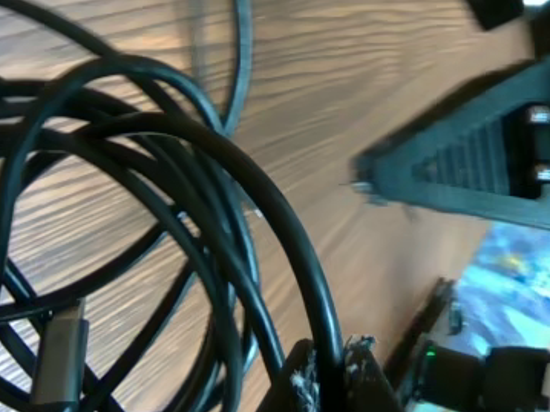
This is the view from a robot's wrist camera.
Input: Measured from the camera, is pixel x=495, y=228 farther than pixel x=45, y=5? (yes/no)
Output: yes
Input: Say the depth of pixel x=42, y=374. Answer in centimeters.
Output: 11.7
Input: Is pixel x=40, y=46 nearer to the point the photo was taken from than pixel x=92, y=360? (yes/no)
Output: yes
Input: Is it pixel x=11, y=250 or pixel x=130, y=386 that's closer to the camera?
Output: pixel x=11, y=250
Input: Between pixel x=45, y=5 and pixel x=92, y=360, what's the distance? Answer in centimeters.
Output: 14.6
